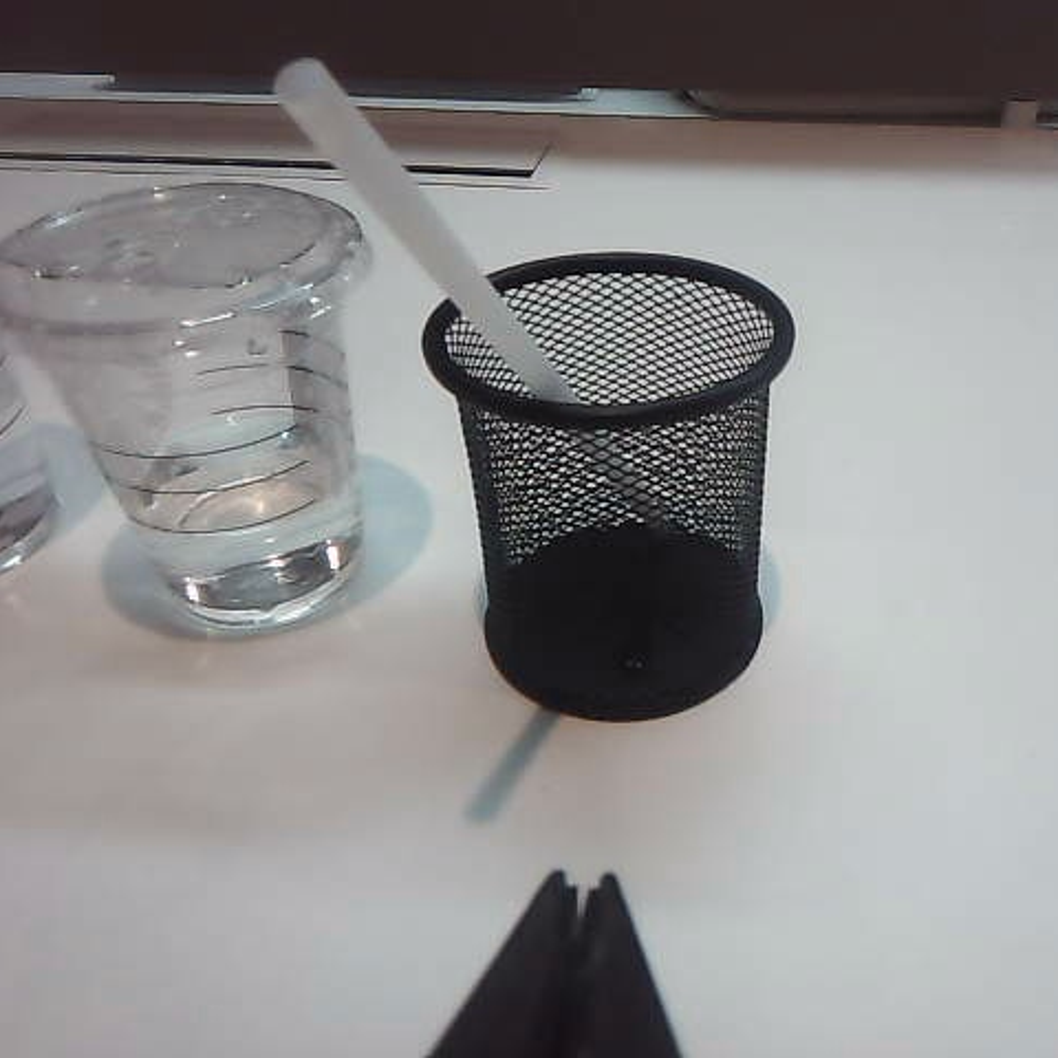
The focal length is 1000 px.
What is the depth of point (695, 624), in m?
0.271
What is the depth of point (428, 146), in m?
0.664
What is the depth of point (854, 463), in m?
0.372
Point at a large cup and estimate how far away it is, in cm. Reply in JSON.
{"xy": [618, 497], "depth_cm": 23.3}
